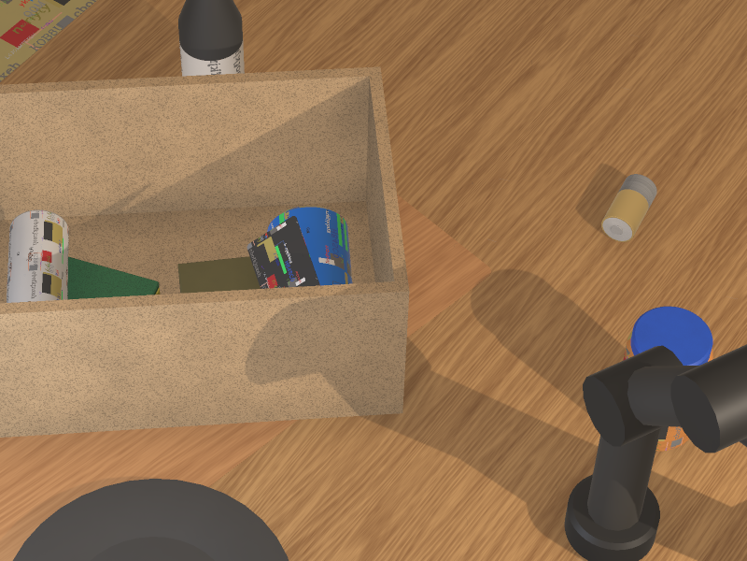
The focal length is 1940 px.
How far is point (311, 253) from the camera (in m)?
1.67
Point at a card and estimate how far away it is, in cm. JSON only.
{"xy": [283, 257], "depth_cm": 166.8}
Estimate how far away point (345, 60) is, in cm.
198.7
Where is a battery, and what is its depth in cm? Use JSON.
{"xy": [628, 208], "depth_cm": 182.2}
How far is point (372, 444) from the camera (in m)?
1.69
